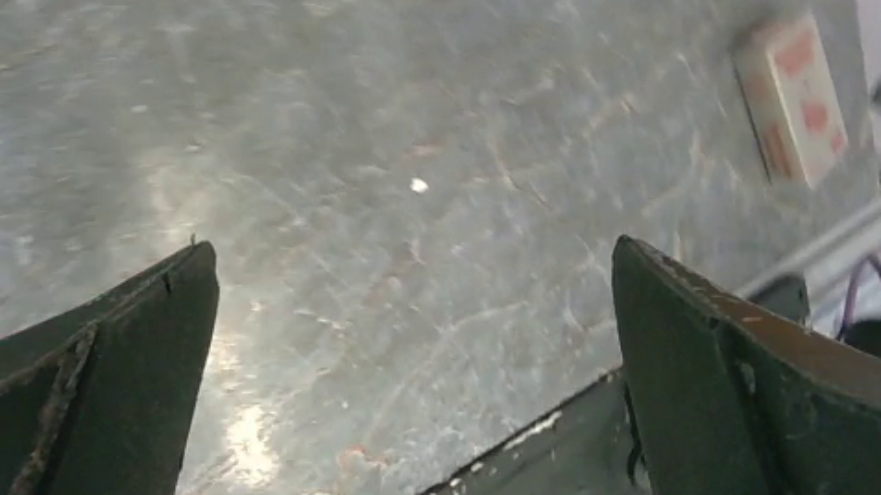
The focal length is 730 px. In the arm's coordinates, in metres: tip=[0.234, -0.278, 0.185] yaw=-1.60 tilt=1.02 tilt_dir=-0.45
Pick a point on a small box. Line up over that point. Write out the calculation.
Small box: pixel (795, 100)
Spot straight below the gripper: (175, 227)
Error right in the picture ≈ 0.412 m
Error up in the picture ≈ 0.075 m
Picture right, in the arm's axes = (cos(yaw), sin(yaw)) = (cos(-1.60), sin(-1.60)) = (-0.029, -1.000)
Picture up, in the arm's axes = (-sin(yaw), cos(yaw)) = (1.000, -0.029)
Move = error right × picture right + error up × picture up = 0.412 × (-0.029, -1.000) + 0.075 × (1.000, -0.029) = (0.063, -0.414) m
Goal = tip + move = (0.234, -0.278) + (0.063, -0.414) = (0.297, -0.692) m
Length of the move = √(0.063² + (-0.414)²) = 0.419 m
Lined up before the move (within 0.02 m)? 0.419 ≥ 0.02, so no
